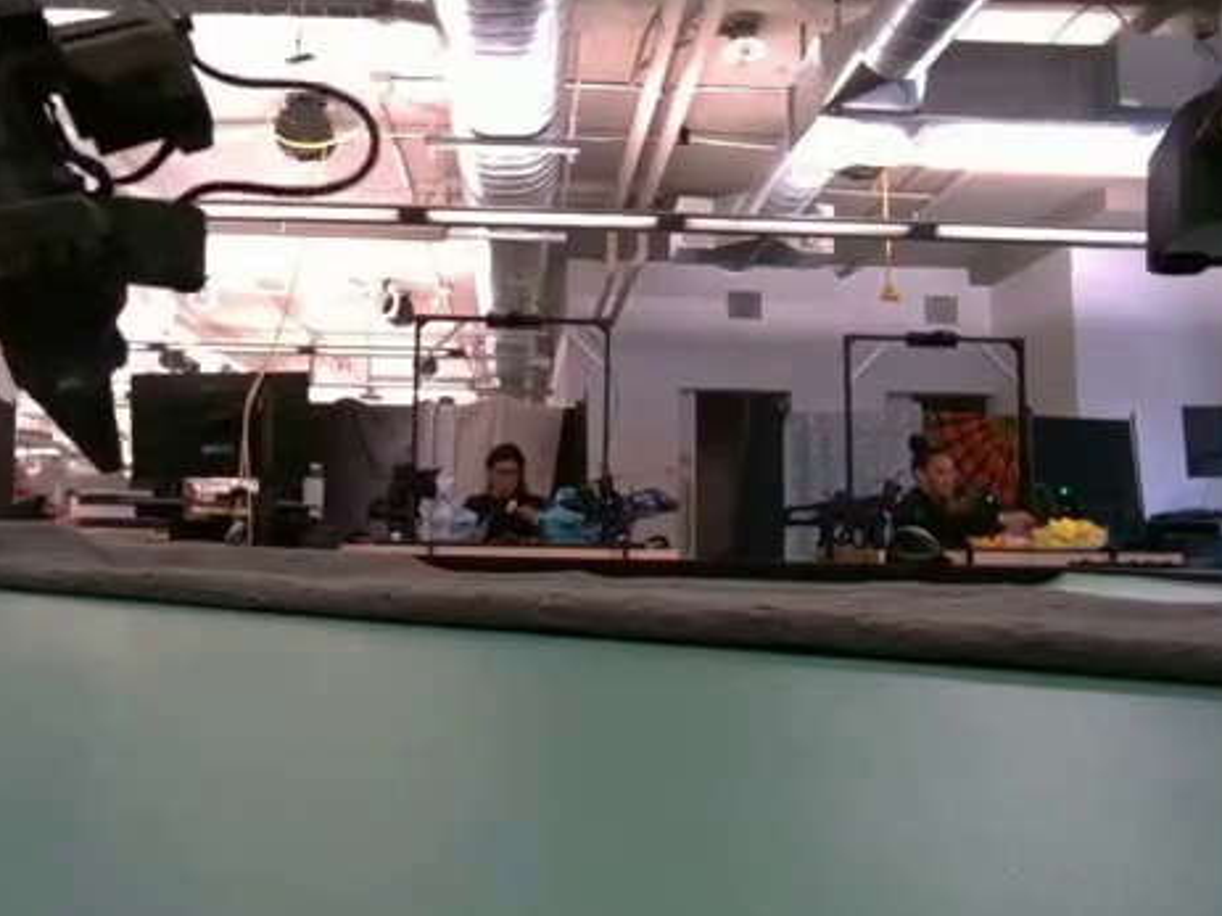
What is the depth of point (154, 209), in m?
0.447
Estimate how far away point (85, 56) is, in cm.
44.3
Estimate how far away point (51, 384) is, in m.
0.403
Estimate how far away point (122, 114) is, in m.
0.448
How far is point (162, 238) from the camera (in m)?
0.445
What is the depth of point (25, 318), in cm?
39.5
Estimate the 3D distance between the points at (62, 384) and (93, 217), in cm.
8.6
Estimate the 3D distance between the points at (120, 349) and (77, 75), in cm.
14.0
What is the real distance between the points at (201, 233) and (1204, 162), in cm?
42.4
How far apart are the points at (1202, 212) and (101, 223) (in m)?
0.382
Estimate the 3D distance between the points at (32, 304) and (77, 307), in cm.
2.2
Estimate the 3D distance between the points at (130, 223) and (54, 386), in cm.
9.5
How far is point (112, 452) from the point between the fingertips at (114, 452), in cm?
1.6
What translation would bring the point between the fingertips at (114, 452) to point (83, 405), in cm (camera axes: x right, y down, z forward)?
-0.3, -2.3, -2.4
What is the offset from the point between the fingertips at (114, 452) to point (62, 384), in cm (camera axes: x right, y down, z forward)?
-1.1, -3.2, -2.9
